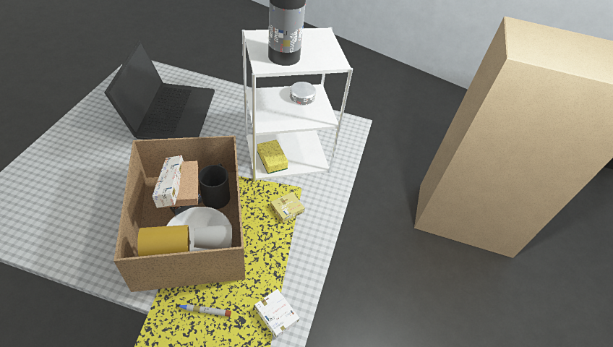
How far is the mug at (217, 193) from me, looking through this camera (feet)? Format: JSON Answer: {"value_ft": 3.9}
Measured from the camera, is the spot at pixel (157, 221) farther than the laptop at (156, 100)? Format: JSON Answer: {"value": false}
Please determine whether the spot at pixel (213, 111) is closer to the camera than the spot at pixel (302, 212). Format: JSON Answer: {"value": false}
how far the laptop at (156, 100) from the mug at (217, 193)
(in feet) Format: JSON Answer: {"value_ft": 1.9}
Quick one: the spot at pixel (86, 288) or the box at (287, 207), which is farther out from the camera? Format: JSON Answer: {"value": "box at (287, 207)"}
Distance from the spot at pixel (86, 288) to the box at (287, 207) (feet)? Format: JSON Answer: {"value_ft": 1.9}
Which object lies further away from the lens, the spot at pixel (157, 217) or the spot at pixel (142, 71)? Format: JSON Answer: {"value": "spot at pixel (142, 71)"}
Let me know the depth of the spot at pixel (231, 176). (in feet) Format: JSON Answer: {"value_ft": 4.4}
